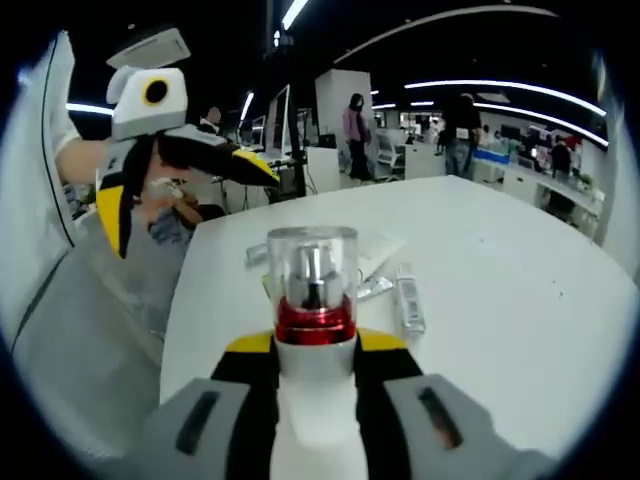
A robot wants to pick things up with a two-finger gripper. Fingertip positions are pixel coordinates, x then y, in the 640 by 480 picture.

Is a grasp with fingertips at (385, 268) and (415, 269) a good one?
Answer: No

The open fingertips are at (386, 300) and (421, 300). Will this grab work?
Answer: Yes

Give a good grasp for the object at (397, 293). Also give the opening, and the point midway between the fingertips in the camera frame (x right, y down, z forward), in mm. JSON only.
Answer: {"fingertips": [[387, 301], [422, 301]], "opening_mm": 47, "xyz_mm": [110, 79, 242]}

